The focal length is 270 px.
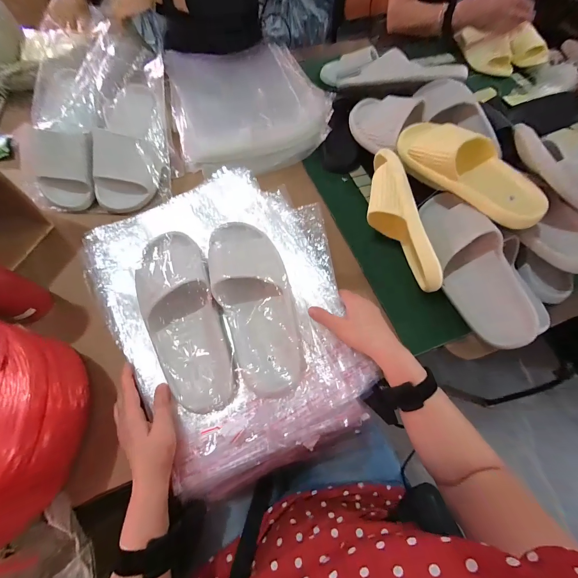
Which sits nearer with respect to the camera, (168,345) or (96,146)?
(168,345)

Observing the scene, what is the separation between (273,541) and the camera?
37.6cm

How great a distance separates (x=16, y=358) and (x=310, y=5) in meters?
2.866

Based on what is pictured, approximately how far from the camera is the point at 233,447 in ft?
1.201

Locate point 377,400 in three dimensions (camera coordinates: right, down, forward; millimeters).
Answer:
(131, 165, 404)

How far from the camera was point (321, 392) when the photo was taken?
1.315 feet

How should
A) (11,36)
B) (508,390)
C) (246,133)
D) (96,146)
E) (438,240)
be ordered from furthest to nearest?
(508,390) → (11,36) → (246,133) → (96,146) → (438,240)

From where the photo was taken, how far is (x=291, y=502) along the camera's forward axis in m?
0.434

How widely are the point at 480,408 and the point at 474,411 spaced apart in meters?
0.024

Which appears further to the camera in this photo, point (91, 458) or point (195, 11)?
point (195, 11)

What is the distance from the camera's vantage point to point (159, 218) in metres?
0.495

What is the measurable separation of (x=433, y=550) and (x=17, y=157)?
98.9 cm

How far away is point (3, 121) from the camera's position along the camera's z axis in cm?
70.3

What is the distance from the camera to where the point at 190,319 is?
0.383 m

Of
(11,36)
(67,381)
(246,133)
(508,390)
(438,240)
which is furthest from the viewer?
(508,390)

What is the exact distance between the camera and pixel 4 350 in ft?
1.052

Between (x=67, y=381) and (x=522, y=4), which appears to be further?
(x=522, y=4)

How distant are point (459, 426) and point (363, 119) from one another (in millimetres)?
572

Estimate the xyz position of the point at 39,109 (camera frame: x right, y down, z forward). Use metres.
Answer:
(-0.495, -0.356, 0.541)

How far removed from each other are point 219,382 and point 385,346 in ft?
0.779

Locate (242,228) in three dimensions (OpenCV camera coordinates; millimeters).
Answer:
(-81, -104, 470)

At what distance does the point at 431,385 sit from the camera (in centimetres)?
37.9

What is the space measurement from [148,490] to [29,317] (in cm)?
33.8
